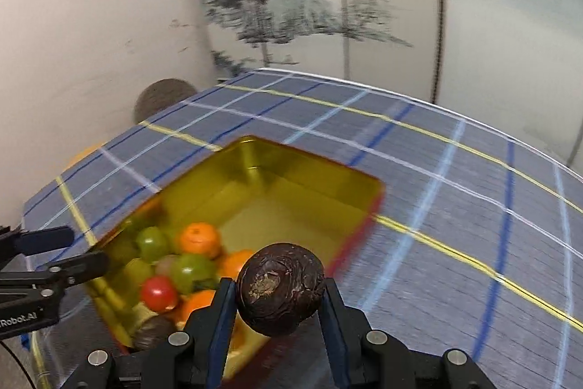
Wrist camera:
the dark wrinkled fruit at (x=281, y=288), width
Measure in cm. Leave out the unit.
4.0
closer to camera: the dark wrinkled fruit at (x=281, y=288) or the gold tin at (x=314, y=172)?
dark wrinkled fruit
